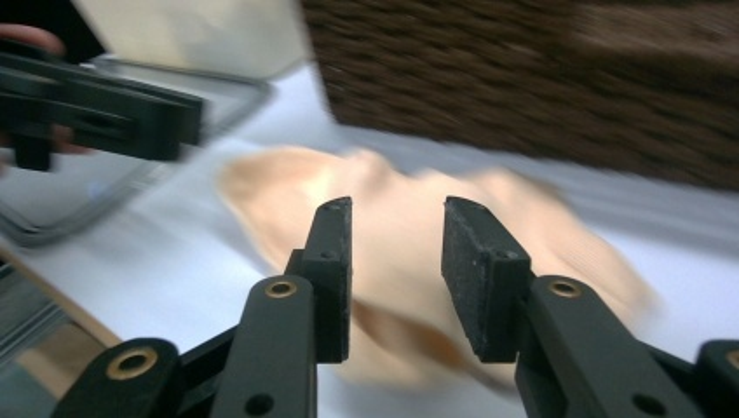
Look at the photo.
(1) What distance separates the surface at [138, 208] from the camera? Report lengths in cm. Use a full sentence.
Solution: In this image, the depth of the surface at [138, 208] is roughly 22.3 cm.
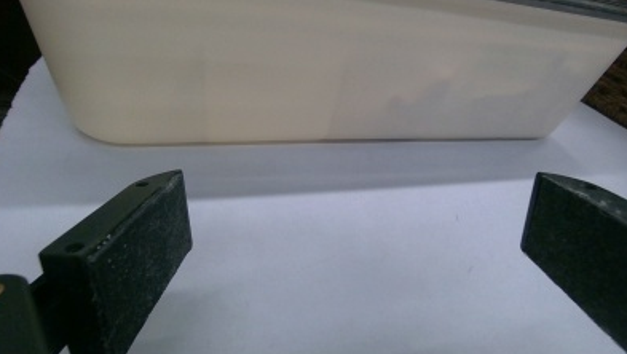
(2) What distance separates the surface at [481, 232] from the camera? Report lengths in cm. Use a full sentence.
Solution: In this image, the depth of the surface at [481, 232] is roughly 14.4 cm.
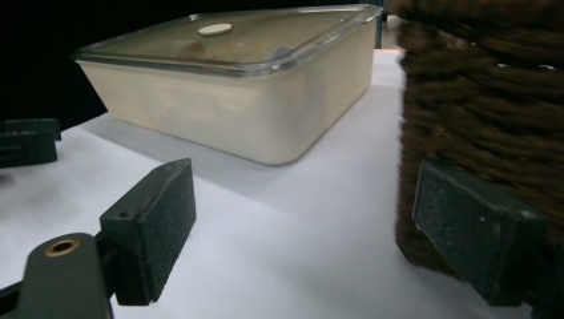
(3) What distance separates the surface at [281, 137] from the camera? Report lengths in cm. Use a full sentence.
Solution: In this image, the depth of the surface at [281, 137] is roughly 20.8 cm.
